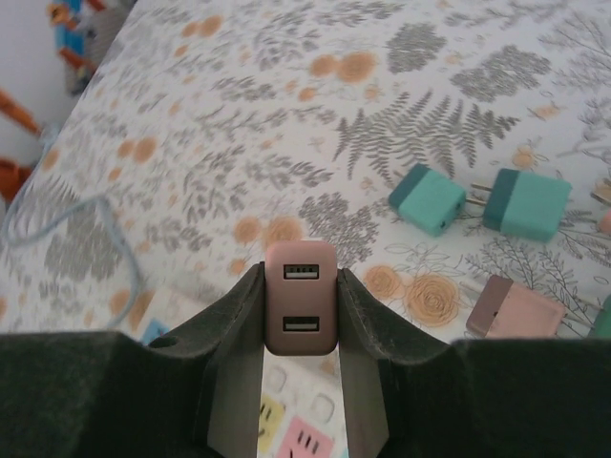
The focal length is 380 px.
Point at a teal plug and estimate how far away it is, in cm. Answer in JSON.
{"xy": [427, 199], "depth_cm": 28.2}
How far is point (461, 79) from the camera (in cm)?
33.5
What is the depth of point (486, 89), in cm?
32.2
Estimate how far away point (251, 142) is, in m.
0.418
